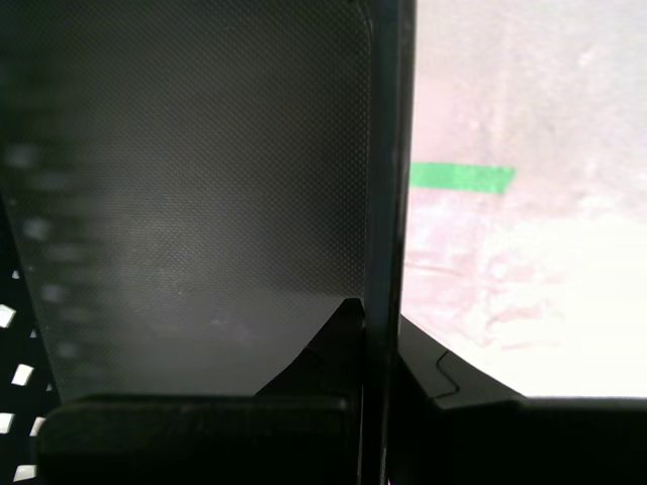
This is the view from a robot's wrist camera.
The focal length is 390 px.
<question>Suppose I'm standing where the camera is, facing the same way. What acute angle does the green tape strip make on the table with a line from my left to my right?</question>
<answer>4°</answer>
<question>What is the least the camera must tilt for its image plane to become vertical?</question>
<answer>73°</answer>
